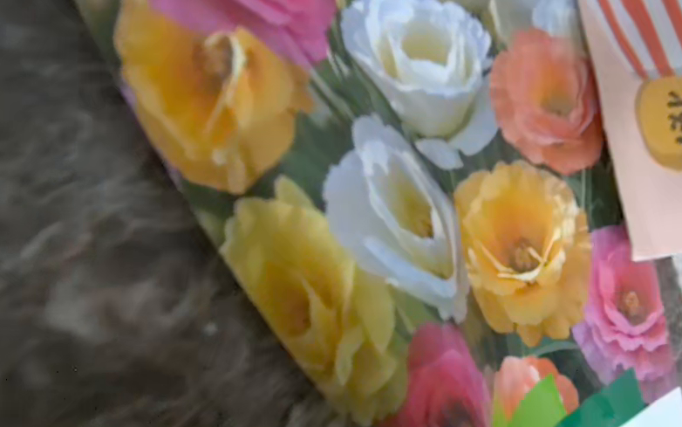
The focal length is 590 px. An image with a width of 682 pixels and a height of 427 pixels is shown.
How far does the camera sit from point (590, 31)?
0.437ft

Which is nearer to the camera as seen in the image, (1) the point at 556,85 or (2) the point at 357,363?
(2) the point at 357,363

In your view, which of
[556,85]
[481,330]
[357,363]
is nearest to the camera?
[357,363]

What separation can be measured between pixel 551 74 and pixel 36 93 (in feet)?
0.31

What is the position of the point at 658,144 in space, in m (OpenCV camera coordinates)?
(0.078, -0.016, 0.132)

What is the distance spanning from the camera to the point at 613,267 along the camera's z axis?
0.12 meters

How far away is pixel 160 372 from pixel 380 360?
0.133 ft

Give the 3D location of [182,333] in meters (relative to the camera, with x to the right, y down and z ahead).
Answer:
(-0.025, 0.019, 0.106)

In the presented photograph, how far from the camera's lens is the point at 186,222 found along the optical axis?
4.33 inches

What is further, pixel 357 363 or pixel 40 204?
pixel 40 204

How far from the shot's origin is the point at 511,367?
0.11 m

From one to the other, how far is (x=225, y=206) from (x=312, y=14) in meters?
0.04

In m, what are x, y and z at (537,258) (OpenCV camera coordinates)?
(0.041, 0.009, 0.117)

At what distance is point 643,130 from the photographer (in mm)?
132

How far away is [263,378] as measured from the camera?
10.7 cm

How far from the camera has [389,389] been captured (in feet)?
0.27

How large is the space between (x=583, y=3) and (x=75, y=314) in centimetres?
11.9

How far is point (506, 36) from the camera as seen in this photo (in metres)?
0.12

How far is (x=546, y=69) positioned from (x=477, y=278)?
0.05m

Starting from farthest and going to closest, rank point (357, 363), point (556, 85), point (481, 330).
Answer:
point (556, 85), point (481, 330), point (357, 363)

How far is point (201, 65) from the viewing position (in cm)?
10.0

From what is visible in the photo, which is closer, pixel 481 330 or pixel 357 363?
pixel 357 363

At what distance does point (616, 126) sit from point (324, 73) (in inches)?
2.79
